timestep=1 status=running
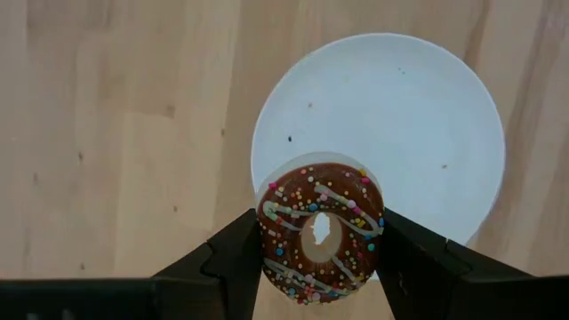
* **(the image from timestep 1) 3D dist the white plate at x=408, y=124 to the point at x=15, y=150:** 35.7 cm.
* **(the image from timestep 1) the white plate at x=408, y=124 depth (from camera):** 23.8 cm.
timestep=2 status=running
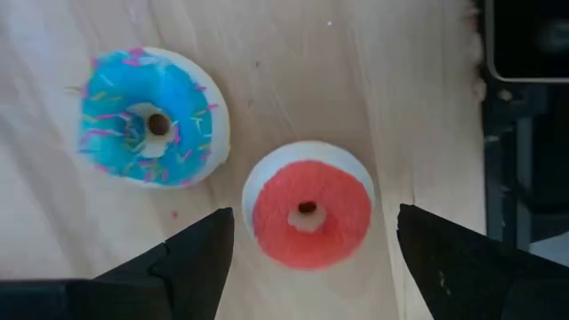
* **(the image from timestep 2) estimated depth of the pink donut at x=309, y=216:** 10.9 cm.
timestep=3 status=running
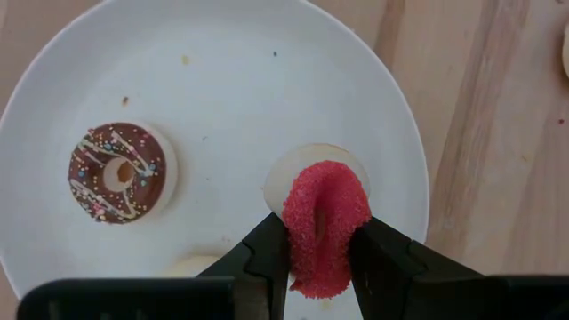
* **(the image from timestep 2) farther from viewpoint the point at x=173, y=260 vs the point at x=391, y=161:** The point at x=391, y=161.
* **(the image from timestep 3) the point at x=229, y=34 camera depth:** 13.9 cm.
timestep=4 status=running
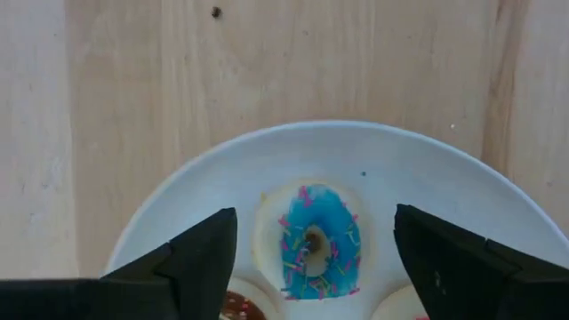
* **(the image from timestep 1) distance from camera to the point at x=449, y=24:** 22.6 cm.
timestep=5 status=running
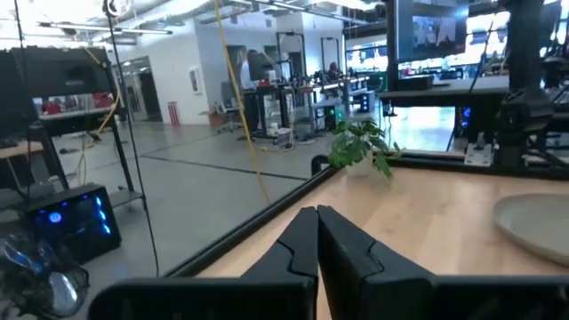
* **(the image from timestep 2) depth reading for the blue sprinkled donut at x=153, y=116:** 10.1 cm.
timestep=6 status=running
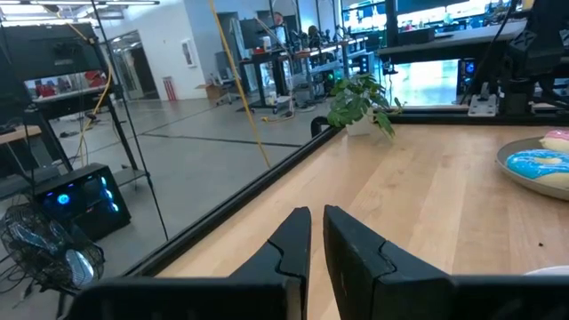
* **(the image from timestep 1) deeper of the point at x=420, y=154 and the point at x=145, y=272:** The point at x=145, y=272.
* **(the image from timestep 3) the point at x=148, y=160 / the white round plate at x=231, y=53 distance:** 6.4 cm.
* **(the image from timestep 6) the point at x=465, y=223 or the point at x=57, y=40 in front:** The point at x=465, y=223.
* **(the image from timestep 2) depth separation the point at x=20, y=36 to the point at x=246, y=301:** 3.8 cm.
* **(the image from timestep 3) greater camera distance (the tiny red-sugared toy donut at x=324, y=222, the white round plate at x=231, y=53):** The white round plate.
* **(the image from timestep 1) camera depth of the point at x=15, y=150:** 26.7 cm.
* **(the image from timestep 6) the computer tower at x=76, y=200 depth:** 173.5 cm.
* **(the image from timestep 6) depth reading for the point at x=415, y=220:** 36.4 cm.
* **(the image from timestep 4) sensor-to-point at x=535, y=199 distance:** 11.8 cm.
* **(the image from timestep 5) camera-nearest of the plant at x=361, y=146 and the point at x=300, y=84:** The plant at x=361, y=146.
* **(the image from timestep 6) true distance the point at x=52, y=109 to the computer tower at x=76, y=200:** 59.5 cm.
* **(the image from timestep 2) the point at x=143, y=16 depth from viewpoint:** 9.8 cm.
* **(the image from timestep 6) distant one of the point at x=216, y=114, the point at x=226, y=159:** The point at x=216, y=114.
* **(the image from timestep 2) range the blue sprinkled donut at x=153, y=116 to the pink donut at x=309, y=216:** 6.7 cm.
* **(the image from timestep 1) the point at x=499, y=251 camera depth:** 25.3 cm.
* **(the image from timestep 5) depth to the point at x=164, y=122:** 522.3 cm.
